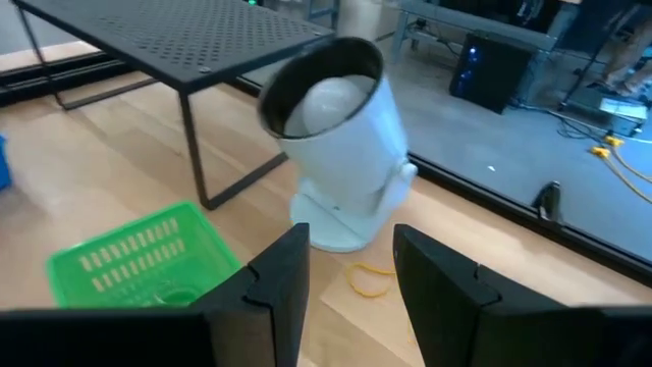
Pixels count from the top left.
What's farther from the viewpoint: the white cup at (341, 138) or the point at (568, 90)?
=> point at (568, 90)
Work out how far the point at (338, 96) is from the camera's viewpoint. Answer in centimetres. Number only.
=> 27.0
What depth would a depth sensor at the camera report for the point at (597, 57) in centimetres? Number only.
=> 283.7
Tell me how far into the scene the point at (21, 257) sits, measured from the camera. Answer in centimetres. Number only.
=> 30.3
The point at (582, 273) vs the point at (534, 123), which is nearer the lens?
=> point at (582, 273)
Estimate how far from the lens the point at (281, 68) is. Answer in centimetres. Number only.
=> 29.4
